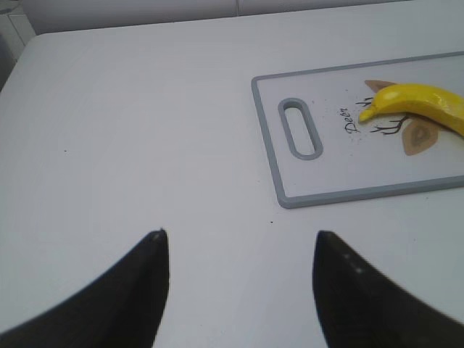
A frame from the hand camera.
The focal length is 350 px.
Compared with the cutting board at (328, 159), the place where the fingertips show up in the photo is lower.
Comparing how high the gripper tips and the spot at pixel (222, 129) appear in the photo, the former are lower.
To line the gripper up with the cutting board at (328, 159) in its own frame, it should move 11cm right and 7cm down.
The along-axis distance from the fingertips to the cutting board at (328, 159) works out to 30cm.
